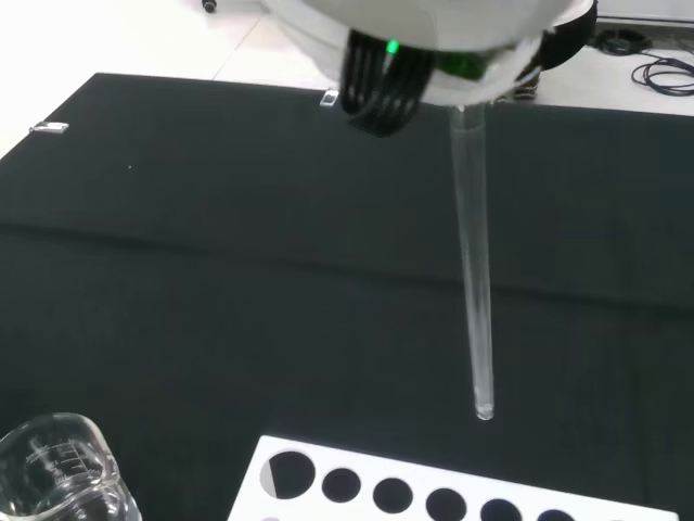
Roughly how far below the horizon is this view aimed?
Approx. 42°.
